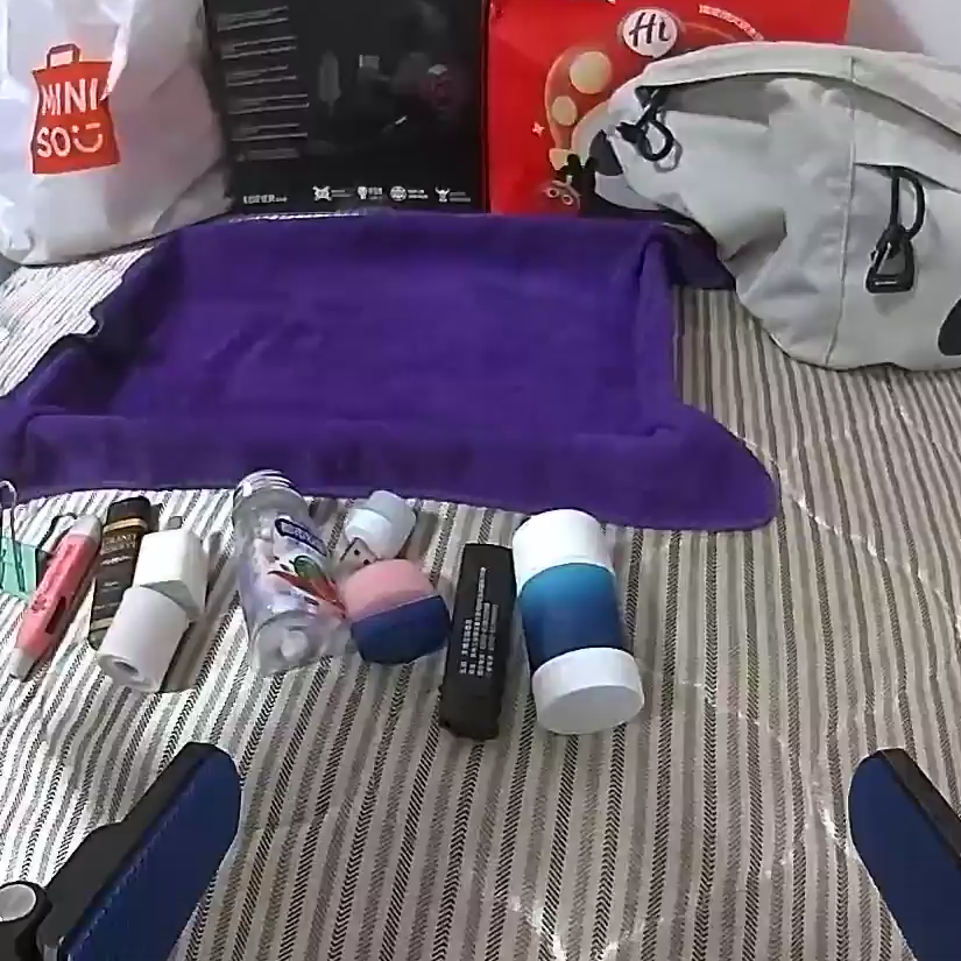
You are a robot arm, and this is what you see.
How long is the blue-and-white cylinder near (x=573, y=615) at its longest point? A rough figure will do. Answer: 8 cm.
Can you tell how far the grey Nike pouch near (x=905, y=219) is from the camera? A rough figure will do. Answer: 30 cm.
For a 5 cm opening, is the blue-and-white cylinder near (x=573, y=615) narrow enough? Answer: Yes.
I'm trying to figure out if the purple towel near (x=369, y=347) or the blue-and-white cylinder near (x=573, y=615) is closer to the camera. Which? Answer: The blue-and-white cylinder.
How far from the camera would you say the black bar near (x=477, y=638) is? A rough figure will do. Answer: 25 cm.
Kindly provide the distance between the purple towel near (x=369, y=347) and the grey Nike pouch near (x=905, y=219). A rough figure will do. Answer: 29 cm.
